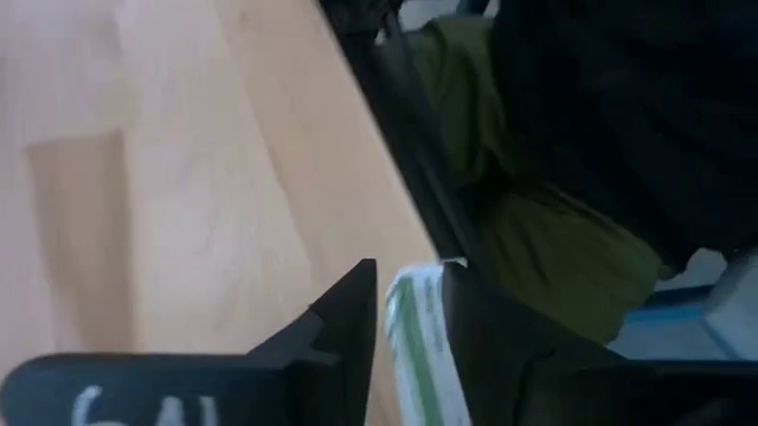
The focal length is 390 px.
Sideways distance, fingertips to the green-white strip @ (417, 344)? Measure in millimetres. 5 to the right
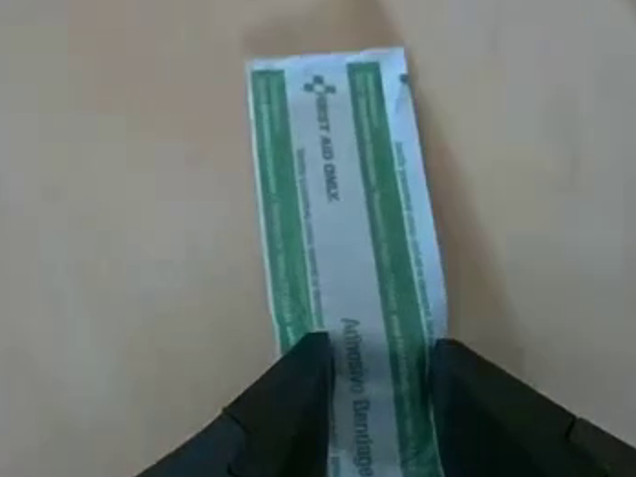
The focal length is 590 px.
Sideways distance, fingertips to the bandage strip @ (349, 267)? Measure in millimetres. 7 to the left
